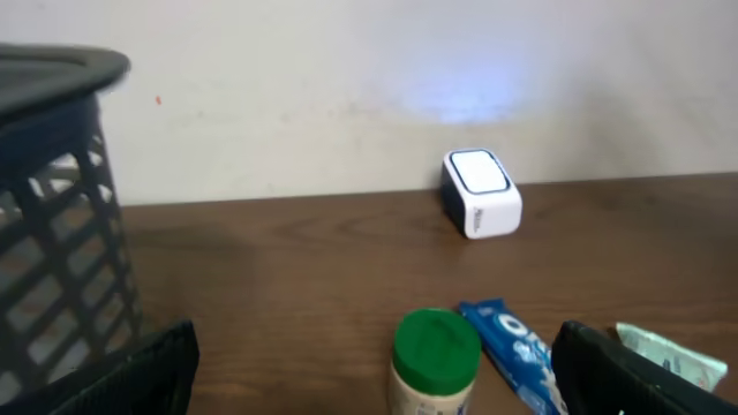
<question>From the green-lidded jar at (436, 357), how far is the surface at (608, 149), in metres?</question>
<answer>Somewhere around 0.592 metres.</answer>
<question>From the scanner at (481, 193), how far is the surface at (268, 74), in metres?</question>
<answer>Somewhere around 0.341 metres.</answer>
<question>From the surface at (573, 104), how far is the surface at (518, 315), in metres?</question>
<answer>Somewhere around 0.390 metres.</answer>
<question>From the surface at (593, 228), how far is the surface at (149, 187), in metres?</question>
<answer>Somewhere around 0.688 metres.</answer>
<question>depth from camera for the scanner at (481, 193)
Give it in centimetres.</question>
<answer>51.9 centimetres.</answer>
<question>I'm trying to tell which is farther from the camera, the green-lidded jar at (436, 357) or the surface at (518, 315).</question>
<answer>It would be the surface at (518, 315).</answer>
